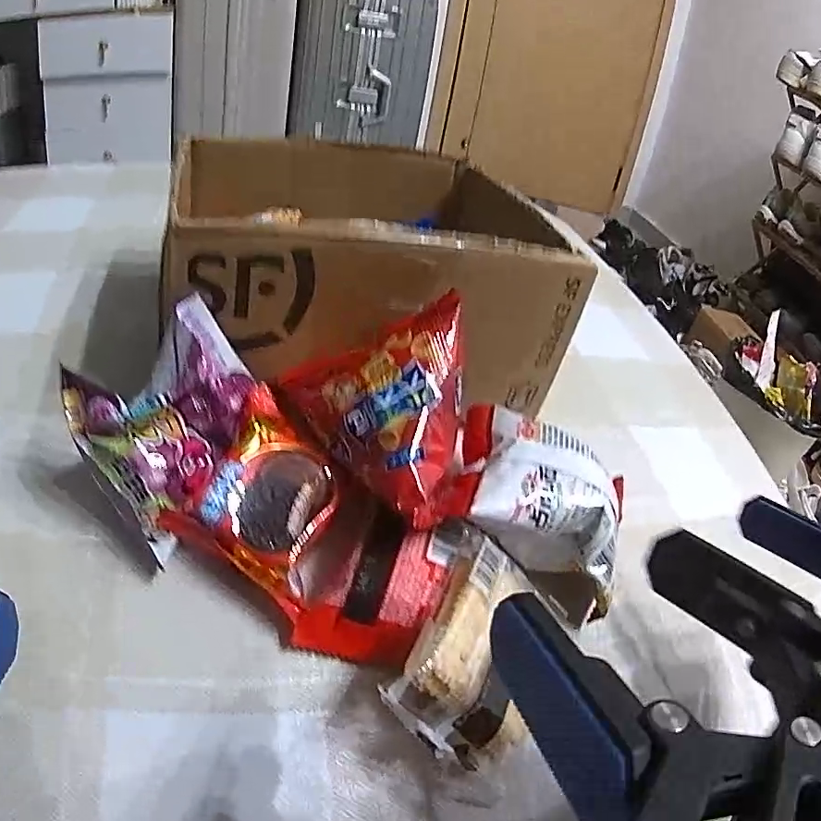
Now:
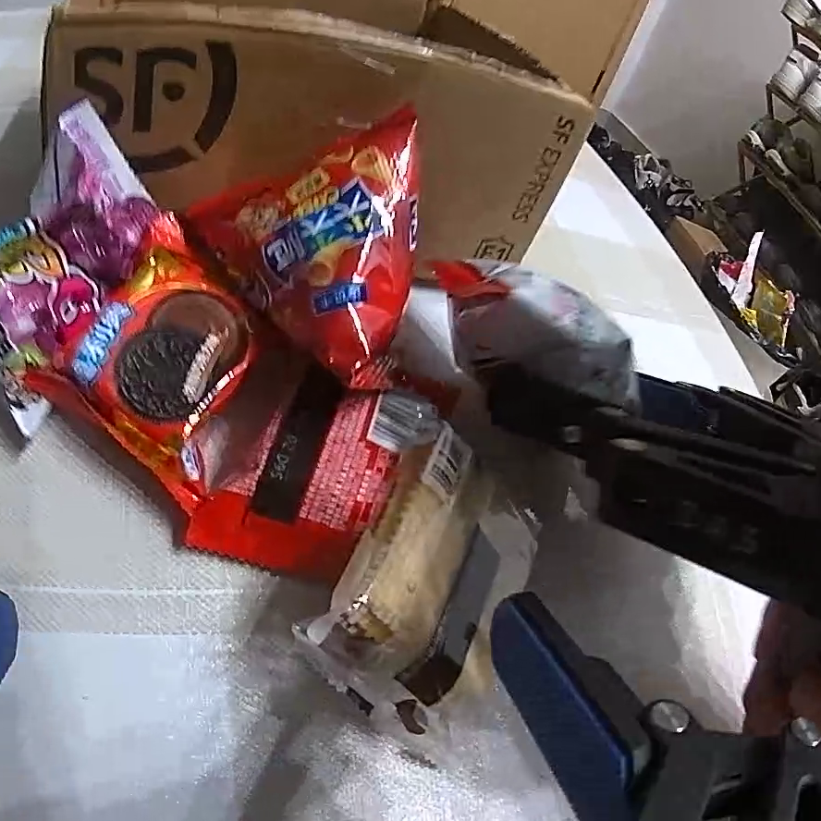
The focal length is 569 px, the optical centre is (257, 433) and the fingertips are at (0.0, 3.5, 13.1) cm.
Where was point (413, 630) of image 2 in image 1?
[465, 688]
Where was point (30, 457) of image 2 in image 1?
[161, 580]
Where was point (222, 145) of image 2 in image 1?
[303, 328]
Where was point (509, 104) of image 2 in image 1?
[527, 274]
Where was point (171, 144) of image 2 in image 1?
[264, 329]
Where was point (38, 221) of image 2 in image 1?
[167, 396]
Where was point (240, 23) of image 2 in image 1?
[317, 234]
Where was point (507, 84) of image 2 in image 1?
[523, 260]
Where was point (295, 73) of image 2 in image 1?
[359, 269]
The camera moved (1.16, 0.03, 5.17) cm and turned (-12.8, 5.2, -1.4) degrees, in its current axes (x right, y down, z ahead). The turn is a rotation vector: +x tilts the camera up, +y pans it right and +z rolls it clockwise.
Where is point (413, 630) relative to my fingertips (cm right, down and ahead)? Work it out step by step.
In image 1: (465, 688)
Lens distortion: too large to triangulate
Estimated depth ≈ 12.2 cm
Right of the camera ≈ 3.6 cm
Down from the camera ≈ 4.5 cm
Offset = (right, down, depth) − fingertips = (3.6, 4.5, 12.2) − (0.0, 3.5, 13.1) = (3.6, 1.0, -0.9) cm
Between the fingers? maybe
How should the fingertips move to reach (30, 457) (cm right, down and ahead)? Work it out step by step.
In image 1: (161, 580)
Lens distortion: too large to triangulate
Estimated depth ≈ 16.6 cm
Right of the camera ≈ -7.0 cm
Down from the camera ≈ 0.7 cm
Offset = (right, down, depth) − fingertips = (-7.0, 0.7, 16.6) − (0.0, 3.5, 13.1) = (-7.0, -2.8, 3.5) cm
Between the fingers? no
